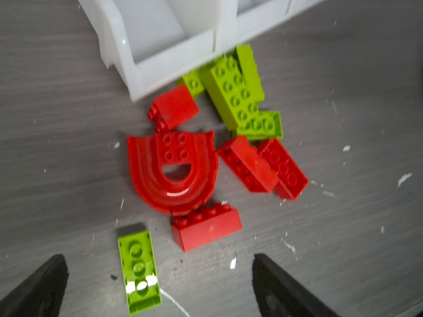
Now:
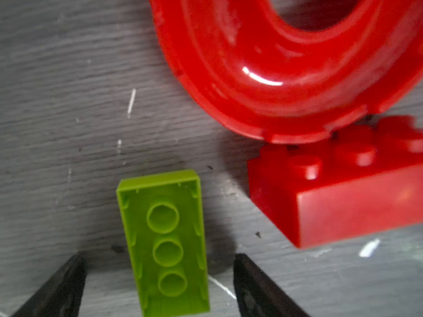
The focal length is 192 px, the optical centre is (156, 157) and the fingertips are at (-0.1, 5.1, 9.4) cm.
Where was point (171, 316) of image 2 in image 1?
[142, 308]
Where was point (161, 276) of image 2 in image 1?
[137, 286]
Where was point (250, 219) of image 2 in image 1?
[176, 253]
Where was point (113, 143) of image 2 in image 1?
[114, 221]
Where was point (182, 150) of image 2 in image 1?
[143, 222]
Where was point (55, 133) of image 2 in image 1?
[89, 219]
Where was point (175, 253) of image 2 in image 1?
[143, 270]
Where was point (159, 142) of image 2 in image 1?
[133, 219]
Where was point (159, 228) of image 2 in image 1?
[135, 257]
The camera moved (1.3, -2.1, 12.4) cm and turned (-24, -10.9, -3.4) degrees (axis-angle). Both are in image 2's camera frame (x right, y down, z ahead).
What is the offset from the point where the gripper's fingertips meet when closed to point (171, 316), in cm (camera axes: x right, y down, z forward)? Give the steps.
In image 1: (142, 308)
Lens distortion: small
Corrected for the turn = (142, 308) rotated by (24, 10.9, 3.4) degrees = (173, 206)
Shift in y = 206 - 316 = -110 px
Pixels from centre = 206 - 157 = 49 px
Depth = (focal length · move down - pixels from centre · move ahead) / shift = (192 · (-2.1) - 49 · 12.4) / (-110) = (-403.2 - 607.6) / (-110) = -1010.8 / (-110) = 9.2 cm
Right of the camera ≈ 0.7 cm
Down from the camera ≈ 7.1 cm
From the fingertips = (right, down, depth) - fingertips = (0.7, 7.1, 9.2) - (-0.1, 5.1, 9.4) = (0.8, 2.0, -0.2) cm
Would closing now pinch that exact spot? maybe
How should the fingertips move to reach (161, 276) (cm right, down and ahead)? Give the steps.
In image 1: (137, 286)
Lens distortion: small
Corrected for the turn = (137, 286) rotated by (24, 10.9, 3.4) degrees = (170, 190)
Shift in y = 190 - 276 = -86 px
Pixels from centre = 190 - 157 = 33 px
Depth = (focal length · move down - pixels from centre · move ahead) / shift = (192 · (-2.1) - 33 · 12.4) / (-86) = (-403.2 - 409.2) / (-86) = -812.4 / (-86) = 9.4 cm
Right of the camera ≈ 0.2 cm
Down from the camera ≈ 5.5 cm
From the fingertips = (right, down, depth) - fingertips = (0.2, 5.5, 9.4) - (-0.1, 5.1, 9.4) = (0.3, 0.4, 0.0) cm
Would closing now pinch that exact spot? yes
